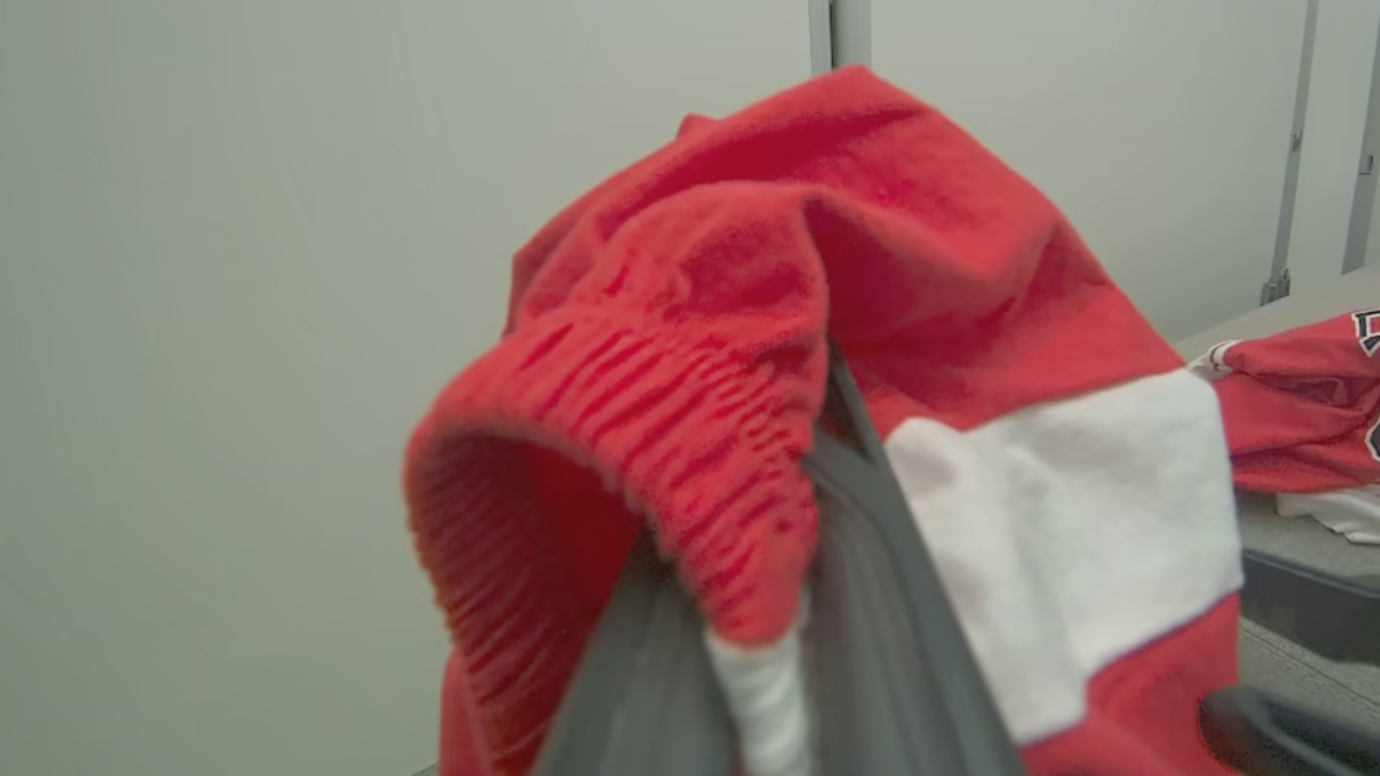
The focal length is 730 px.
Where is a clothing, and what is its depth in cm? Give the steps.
Position in the image: (1357, 395)
Opposite edges: (1283, 513), (1378, 309)
Size in the image = sqrt((1378 - 1283)^2 + (513 - 309)^2) = 225 px
True size: about 14.3 cm
Distance from the camera = focal length * true size / size in the image = 730 * 14.3 / 225 = 46.4 cm
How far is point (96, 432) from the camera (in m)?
0.461
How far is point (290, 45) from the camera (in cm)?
48.2
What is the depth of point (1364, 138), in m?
1.279
